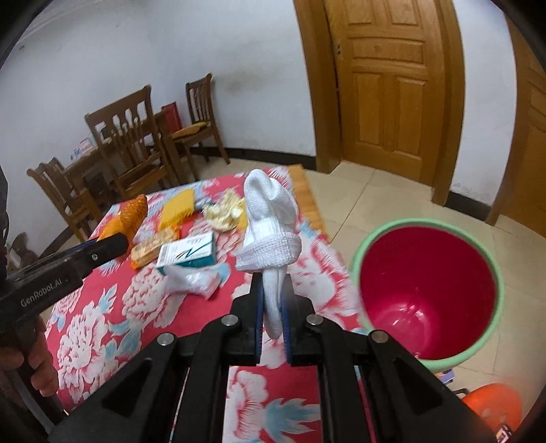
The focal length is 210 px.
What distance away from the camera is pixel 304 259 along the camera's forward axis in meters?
0.261

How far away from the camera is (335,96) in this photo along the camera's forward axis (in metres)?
1.267

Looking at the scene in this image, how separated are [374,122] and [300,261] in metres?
1.445

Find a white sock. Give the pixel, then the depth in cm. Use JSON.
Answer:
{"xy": [269, 222], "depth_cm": 11.0}

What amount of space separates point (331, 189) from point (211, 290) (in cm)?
125.4

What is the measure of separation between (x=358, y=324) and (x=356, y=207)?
109.2cm

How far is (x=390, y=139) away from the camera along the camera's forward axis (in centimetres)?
124.1

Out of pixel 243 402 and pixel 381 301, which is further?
pixel 381 301

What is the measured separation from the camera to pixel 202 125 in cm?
171.6

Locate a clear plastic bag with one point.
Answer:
(191, 280)

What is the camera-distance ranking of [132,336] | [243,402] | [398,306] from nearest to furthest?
[243,402] → [132,336] → [398,306]

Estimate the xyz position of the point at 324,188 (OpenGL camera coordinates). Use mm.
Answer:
(354, 248, -1371)

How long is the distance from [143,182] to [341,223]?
3.883 feet

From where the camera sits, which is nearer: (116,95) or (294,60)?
(294,60)

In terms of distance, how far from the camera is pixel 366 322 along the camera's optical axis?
188mm

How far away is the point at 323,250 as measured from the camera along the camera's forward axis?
0.869ft

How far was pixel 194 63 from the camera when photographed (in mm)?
1480

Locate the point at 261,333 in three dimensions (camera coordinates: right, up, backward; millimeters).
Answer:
(-4, -43, -77)

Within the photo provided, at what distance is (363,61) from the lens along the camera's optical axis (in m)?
0.993
